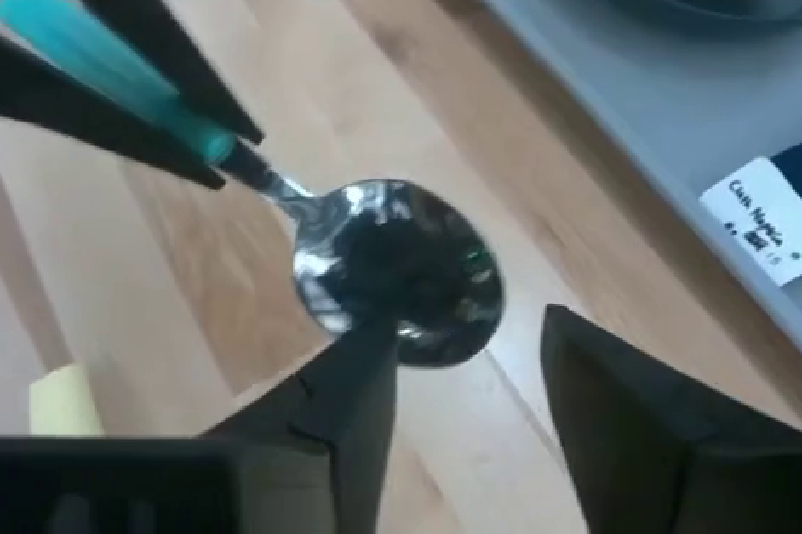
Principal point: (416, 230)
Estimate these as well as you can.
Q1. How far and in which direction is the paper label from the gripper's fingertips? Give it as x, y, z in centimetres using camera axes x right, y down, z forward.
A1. (14.3, -1.7, 12.1)

